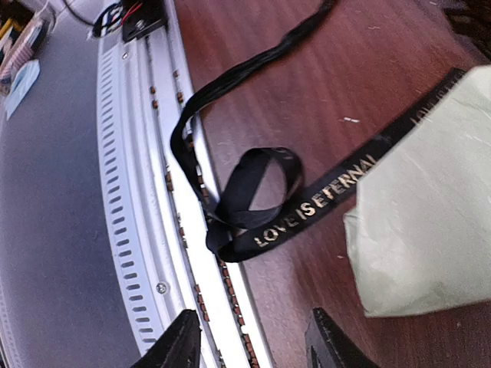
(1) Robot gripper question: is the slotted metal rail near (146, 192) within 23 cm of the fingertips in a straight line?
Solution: yes
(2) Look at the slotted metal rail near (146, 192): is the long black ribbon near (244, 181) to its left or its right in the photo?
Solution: right
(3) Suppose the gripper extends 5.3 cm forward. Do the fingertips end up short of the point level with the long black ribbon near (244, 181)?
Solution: yes
